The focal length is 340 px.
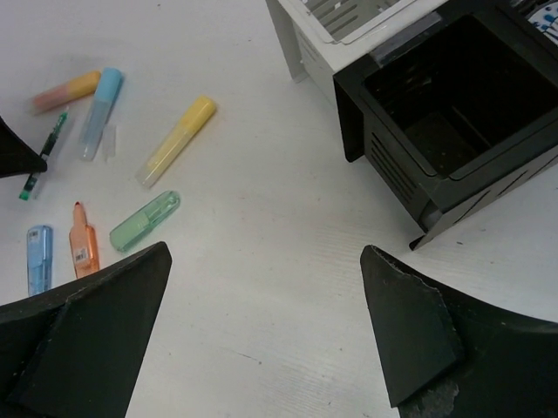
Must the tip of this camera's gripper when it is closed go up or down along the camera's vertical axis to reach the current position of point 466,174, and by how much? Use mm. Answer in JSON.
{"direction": "up", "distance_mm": 37}

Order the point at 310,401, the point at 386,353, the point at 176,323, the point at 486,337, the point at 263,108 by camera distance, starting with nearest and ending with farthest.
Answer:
the point at 486,337, the point at 386,353, the point at 310,401, the point at 176,323, the point at 263,108

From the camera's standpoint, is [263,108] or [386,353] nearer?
[386,353]

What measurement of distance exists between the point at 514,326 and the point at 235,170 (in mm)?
314

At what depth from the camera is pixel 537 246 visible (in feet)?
0.90

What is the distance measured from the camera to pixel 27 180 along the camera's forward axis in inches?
15.50

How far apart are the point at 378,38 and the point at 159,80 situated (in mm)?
296

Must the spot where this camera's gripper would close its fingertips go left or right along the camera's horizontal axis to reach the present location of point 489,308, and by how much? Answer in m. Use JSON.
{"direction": "right", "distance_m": 0.056}

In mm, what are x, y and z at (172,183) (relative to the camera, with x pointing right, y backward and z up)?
(-117, -372, 34)

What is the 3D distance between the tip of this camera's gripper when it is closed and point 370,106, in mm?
110

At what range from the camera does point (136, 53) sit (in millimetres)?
434

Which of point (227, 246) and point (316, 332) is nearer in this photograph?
point (316, 332)

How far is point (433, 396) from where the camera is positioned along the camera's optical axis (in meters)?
0.08

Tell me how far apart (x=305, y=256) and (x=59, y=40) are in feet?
1.53

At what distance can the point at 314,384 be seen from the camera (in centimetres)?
28.8

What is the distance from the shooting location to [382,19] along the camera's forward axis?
0.688 feet

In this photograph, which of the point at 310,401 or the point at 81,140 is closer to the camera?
the point at 310,401

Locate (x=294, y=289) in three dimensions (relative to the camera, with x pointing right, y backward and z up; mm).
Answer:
(14, -312, -69)

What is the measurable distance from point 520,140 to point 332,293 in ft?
0.61

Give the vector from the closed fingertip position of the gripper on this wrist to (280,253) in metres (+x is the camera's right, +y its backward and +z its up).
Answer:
(0.007, -0.174, -0.021)

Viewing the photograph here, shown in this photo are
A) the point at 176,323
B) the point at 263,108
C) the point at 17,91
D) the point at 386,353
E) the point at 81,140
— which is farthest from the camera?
the point at 17,91

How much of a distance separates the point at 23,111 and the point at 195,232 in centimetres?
32.4

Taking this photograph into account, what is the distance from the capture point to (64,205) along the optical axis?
40.1 centimetres

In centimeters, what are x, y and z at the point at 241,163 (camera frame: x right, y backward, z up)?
(-4.0, -35.8, 5.3)

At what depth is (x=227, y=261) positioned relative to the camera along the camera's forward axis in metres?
0.33

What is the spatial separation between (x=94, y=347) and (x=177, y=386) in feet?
0.86

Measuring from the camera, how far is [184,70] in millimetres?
407
